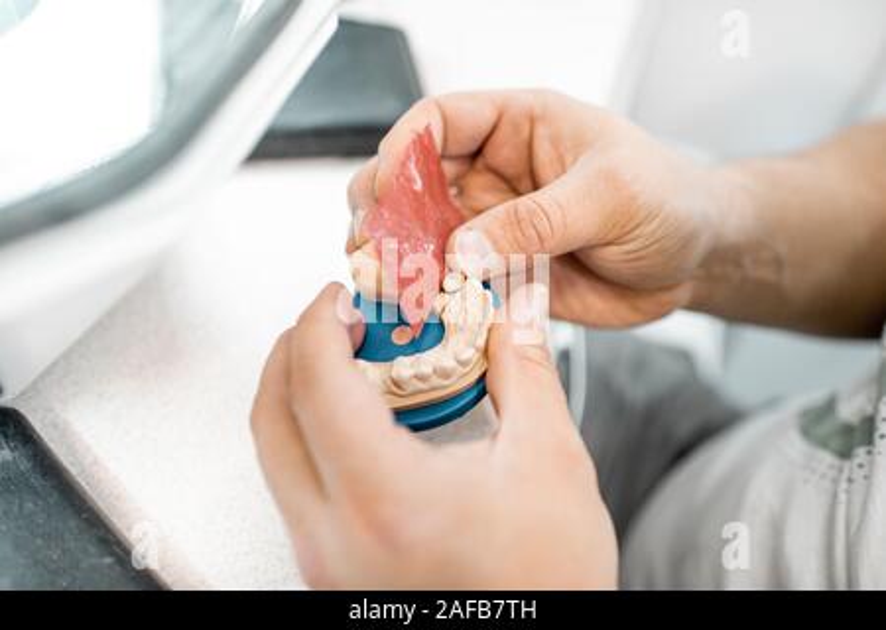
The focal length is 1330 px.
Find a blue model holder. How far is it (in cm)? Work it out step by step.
Location: (420, 343)
Edges: (359, 294), (455, 418)
Size in pixels = √((455 - 359)² + (418 - 294)²) = 157 px
Real size ≈ 4.8 cm
Depth = focal length × real size / size in pixels = 1330 × 4.8 / 157 = 40.7 cm
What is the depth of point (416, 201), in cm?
42.0
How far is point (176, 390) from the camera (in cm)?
43.3
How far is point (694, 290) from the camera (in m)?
0.556
